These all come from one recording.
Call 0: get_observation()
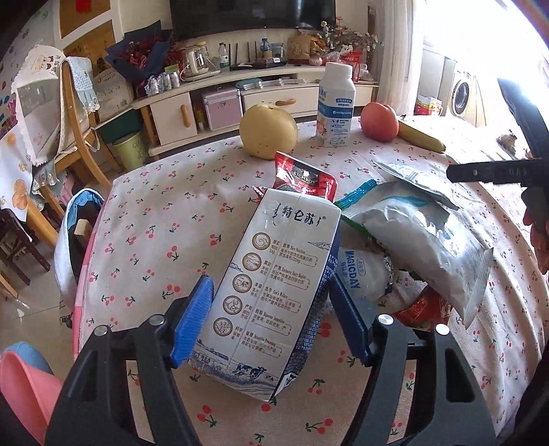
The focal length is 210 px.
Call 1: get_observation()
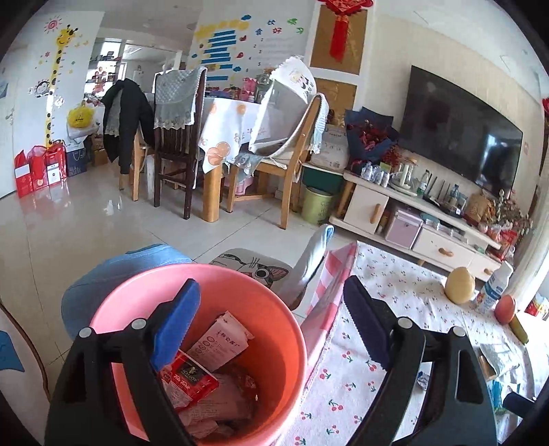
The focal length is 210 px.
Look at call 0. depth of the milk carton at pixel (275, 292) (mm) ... 104
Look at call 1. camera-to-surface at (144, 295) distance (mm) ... 205
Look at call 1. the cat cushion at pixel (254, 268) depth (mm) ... 623
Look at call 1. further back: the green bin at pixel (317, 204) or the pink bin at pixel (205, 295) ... green bin
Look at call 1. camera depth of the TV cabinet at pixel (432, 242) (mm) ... 1139
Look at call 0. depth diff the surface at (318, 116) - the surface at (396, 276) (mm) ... 135
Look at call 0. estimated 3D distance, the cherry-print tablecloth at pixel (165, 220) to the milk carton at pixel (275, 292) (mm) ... 177
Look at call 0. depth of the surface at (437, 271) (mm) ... 108
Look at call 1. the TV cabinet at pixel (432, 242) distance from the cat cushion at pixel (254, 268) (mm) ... 1275
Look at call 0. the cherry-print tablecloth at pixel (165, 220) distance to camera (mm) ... 222
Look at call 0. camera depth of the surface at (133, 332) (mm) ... 63
